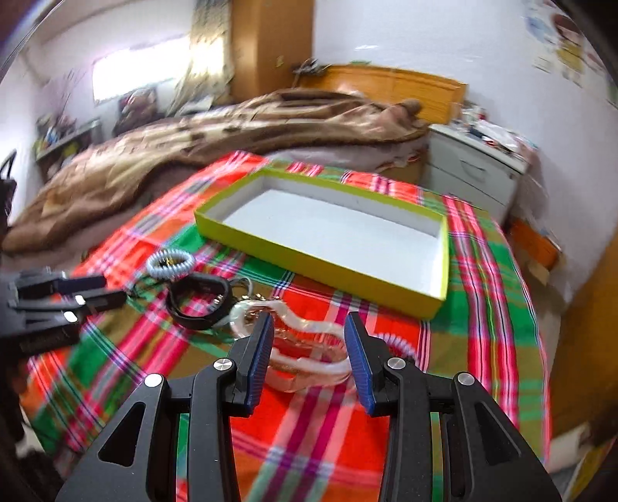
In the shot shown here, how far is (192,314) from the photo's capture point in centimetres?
19.3

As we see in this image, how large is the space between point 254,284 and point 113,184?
69.8 cm

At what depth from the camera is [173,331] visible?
177 mm

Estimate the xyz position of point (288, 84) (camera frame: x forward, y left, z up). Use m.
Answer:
(1.676, 0.167, 1.534)

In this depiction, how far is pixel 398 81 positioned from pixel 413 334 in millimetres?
1503

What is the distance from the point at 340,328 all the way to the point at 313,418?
67 millimetres

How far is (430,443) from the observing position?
41 mm

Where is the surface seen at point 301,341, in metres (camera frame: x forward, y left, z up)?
(0.175, 0.004, -0.062)

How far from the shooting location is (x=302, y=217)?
0.30m

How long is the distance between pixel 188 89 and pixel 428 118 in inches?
89.02

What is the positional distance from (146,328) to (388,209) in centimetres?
31.5

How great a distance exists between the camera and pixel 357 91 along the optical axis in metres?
1.30

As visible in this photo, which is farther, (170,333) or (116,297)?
(170,333)

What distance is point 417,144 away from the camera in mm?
810

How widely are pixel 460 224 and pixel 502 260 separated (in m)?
0.09

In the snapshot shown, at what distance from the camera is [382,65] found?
1167 millimetres

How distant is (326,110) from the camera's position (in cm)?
100.3

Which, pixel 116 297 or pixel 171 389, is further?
pixel 116 297

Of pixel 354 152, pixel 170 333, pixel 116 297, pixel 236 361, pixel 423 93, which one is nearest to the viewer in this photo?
pixel 236 361

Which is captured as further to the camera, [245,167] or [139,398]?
[245,167]

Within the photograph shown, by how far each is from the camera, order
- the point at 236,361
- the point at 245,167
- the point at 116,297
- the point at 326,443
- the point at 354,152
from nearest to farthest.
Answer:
1. the point at 236,361
2. the point at 326,443
3. the point at 116,297
4. the point at 245,167
5. the point at 354,152

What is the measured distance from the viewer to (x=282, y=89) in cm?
168.2

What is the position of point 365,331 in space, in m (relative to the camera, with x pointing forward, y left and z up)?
(0.099, -0.026, -0.032)
